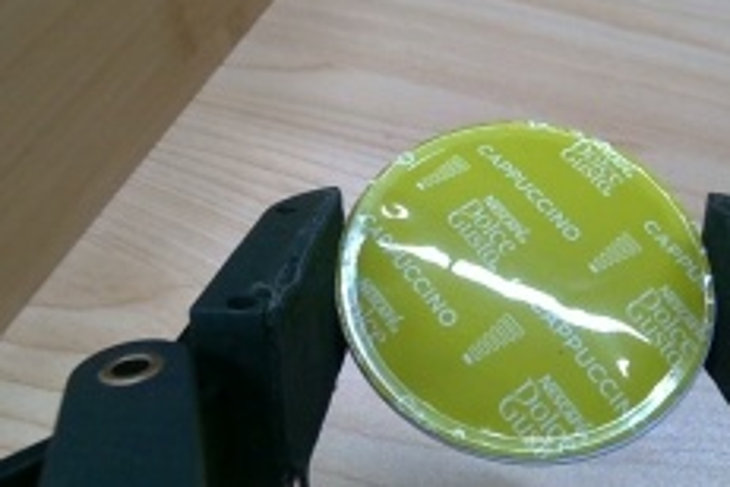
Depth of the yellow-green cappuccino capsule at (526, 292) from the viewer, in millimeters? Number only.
81
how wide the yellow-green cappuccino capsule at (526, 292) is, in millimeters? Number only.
45
